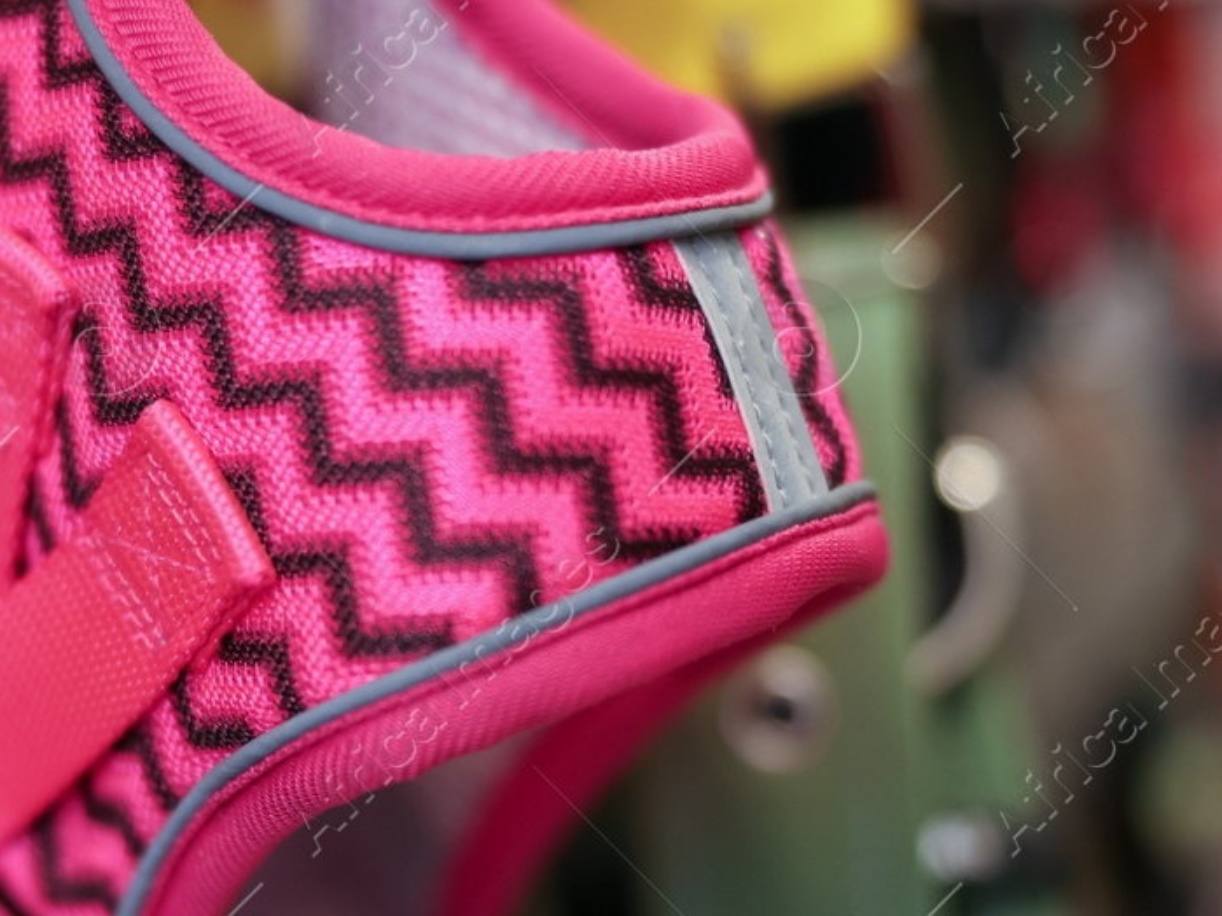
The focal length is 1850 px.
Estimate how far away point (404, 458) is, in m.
0.224
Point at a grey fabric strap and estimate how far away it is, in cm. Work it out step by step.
Location: (754, 366)
Opposite edges: (705, 235), (803, 497)
Apparent size = √((803 − 705)² + (497 − 235)²) = 280 px
Actual size ≈ 3.5 cm
Distance from the camera = focal length × actual size ÷ apparent size = 1850 × 3.5 ÷ 280 = 23.1 cm
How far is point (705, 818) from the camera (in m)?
0.342
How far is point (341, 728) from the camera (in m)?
0.228
